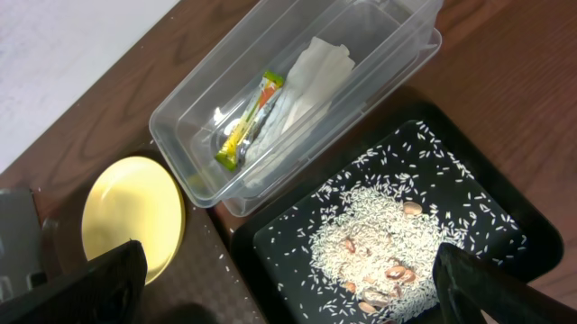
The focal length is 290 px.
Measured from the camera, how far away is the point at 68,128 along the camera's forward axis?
0.53 m

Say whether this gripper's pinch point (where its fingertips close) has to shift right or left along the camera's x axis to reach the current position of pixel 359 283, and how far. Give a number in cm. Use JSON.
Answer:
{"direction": "right", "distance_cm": 8.0}

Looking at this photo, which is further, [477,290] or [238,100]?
[238,100]

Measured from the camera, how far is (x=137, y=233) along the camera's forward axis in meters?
0.43

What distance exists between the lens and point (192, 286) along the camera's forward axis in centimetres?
38.5

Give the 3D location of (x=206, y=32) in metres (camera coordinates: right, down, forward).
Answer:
(-0.123, -0.198, 0.450)

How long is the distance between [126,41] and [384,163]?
0.46m

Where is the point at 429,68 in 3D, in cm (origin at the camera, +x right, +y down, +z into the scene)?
(16.1, -10.3, 32.7)

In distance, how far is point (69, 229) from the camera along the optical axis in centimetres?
47.9

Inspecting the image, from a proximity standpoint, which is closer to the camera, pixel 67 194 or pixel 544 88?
pixel 544 88

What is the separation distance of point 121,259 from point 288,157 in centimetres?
25.9

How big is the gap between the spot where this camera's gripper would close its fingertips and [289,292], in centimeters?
27.4

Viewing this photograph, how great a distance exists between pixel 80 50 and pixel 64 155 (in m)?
0.19

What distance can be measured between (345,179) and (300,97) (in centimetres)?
11.1

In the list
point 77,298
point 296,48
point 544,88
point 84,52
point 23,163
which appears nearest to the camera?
point 77,298

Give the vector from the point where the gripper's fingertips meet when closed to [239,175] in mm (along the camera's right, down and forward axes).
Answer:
(-44, -20, 185)

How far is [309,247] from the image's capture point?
1.120 ft

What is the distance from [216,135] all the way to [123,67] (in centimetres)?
24.9

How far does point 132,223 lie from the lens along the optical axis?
0.43 m

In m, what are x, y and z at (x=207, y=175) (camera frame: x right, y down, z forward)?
(-0.091, 0.018, 0.340)

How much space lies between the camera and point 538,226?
267mm

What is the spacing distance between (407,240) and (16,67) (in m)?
0.59

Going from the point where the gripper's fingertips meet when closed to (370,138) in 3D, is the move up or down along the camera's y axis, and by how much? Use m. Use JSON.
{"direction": "up", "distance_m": 0.061}

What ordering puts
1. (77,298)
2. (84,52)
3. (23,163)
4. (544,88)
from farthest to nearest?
(23,163), (84,52), (544,88), (77,298)

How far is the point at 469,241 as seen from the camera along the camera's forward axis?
0.29 m

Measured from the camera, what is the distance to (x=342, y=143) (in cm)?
34.7
